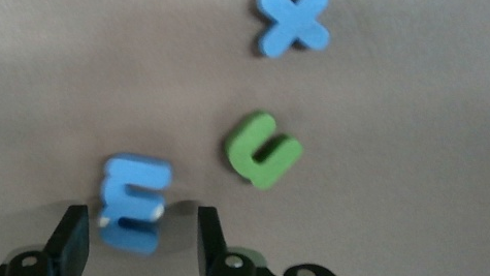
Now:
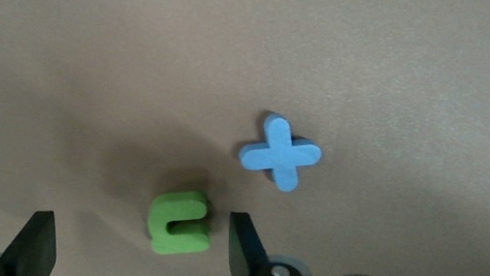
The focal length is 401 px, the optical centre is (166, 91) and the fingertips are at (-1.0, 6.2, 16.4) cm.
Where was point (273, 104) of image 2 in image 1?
out of view
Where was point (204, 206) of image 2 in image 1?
[269, 116]
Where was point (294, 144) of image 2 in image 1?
[297, 2]
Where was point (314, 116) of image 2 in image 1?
out of view
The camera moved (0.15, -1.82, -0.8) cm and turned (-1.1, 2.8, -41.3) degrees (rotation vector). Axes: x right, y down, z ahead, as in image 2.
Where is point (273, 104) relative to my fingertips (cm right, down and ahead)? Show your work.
Match in image 1: out of view, so can't triangulate
Estimated depth ≈ 15.6 cm
Right of the camera = (x - centre x) × depth / focal length = (273 - 166) × 15.6 / 401 = 4.2 cm
Down from the camera = (y - centre y) × depth / focal length = (104 - 91) × 15.6 / 401 = 0.5 cm
From the fingertips = (right, down, depth) - fingertips = (4.2, 0.5, 15.6) - (-1.0, 6.2, 16.4) = (5.2, -5.7, -0.8) cm
Between the fingers? no
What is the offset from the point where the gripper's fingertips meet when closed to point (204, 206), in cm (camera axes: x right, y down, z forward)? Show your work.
Match in image 1: (269, 116)
Lens distortion: small
Corrected for the turn = (269, 116) rotated by (1.1, -2.8, 41.3) degrees = (211, 163)
Parallax in y = 163 - 206 = -43 px
Pixels from centre = 163 - 91 = 72 px
Depth = (focal length × move down - pixels from centre × move ahead) / parallax = (401 × (-1.82) - 72 × (-0.8)) / (-43) = (-729.82 - (-57.6)) / (-43) = -672.22 / (-43) = 15.6 cm
Right of the camera = (x - centre x) × depth / focal length = (204 - 166) × 15.6 / 401 = 1.5 cm
Down from the camera = (y - centre y) × depth / focal length = (206 - 91) × 15.6 / 401 = 4.5 cm
From the fingertips = (right, down, depth) - fingertips = (1.5, 4.5, 15.6) - (-1.0, 6.2, 16.4) = (2.5, -1.7, -0.8) cm
Between the fingers? maybe
